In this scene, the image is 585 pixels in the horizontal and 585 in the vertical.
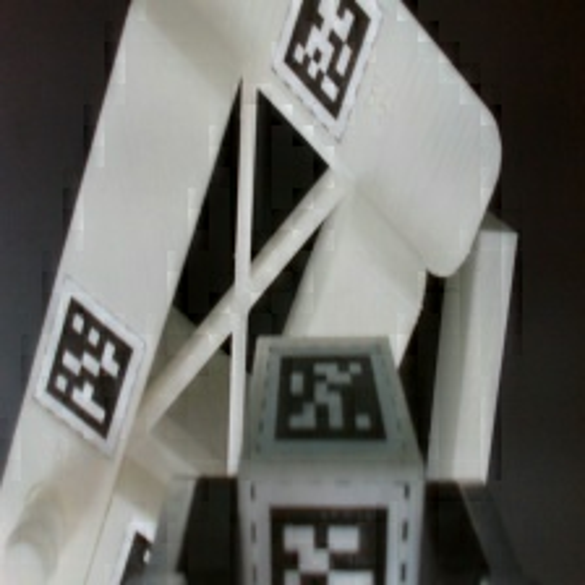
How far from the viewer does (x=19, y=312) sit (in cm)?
22.2

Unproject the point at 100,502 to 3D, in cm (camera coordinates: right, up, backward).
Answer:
(-6.3, -3.9, -13.3)

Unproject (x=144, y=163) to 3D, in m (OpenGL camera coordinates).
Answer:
(-0.046, 0.021, -0.125)

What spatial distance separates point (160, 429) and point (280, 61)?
0.083 m

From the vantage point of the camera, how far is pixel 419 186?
0.457 ft

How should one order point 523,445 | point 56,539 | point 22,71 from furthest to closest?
1. point 523,445
2. point 22,71
3. point 56,539

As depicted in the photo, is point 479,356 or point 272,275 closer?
point 272,275

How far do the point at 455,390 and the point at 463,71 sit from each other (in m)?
0.096

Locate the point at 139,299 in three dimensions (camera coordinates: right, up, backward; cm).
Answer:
(-4.9, -0.2, -12.9)

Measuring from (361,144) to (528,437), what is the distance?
196 mm

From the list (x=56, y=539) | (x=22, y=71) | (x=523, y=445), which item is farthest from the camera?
(x=523, y=445)

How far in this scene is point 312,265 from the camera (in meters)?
0.150

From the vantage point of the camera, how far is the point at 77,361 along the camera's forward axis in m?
0.127

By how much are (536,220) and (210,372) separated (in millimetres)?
190

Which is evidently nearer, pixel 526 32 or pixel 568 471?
pixel 526 32

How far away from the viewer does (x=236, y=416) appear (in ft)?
0.471

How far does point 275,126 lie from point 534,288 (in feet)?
0.530

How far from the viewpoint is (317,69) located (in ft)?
0.431

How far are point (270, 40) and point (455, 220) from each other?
71mm

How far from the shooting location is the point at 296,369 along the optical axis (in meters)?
0.079

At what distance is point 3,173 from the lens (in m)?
0.209

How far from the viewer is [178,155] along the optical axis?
126 millimetres

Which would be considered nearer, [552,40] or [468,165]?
[468,165]
